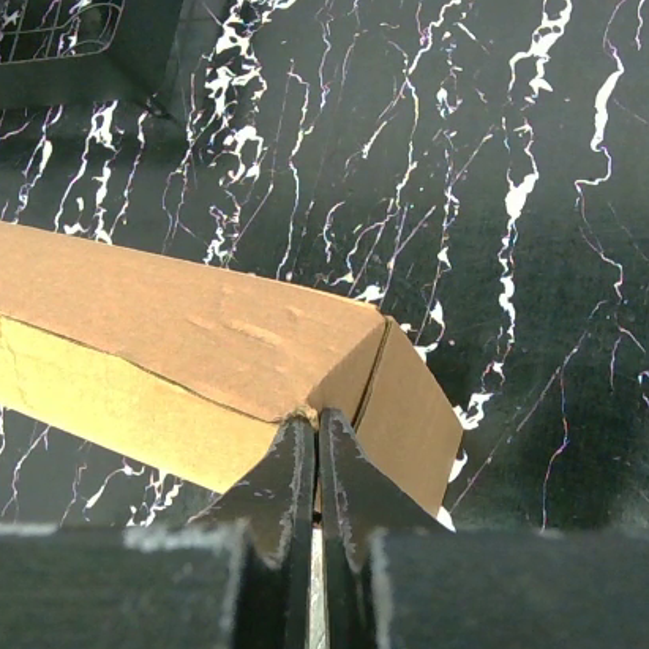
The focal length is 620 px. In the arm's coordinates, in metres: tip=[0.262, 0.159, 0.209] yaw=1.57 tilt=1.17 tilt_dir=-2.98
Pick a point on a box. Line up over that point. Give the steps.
Box: at (176, 362)
Where the gripper would land: (460, 467)
Offset right in the image ≈ -0.037 m
Offset up in the image ≈ 0.017 m
Image right, in the arm's axes = (cos(yaw), sin(yaw)) = (cos(1.57), sin(1.57)) = (0.001, 1.000)
Image up, in the arm's axes = (-sin(yaw), cos(yaw)) = (-1.000, 0.001)
Move = offset right · image right + offset up · image up = -0.037 · (0.001, 1.000) + 0.017 · (-1.000, 0.001) = (-0.017, -0.037) m
Target = tip + move = (0.262, 0.159) + (-0.017, -0.037) = (0.245, 0.122) m
Distance to move = √((-0.017)² + (-0.037)²) = 0.041 m
Lined up before the move (within 0.02 m)? 0.041 ≥ 0.02, so no
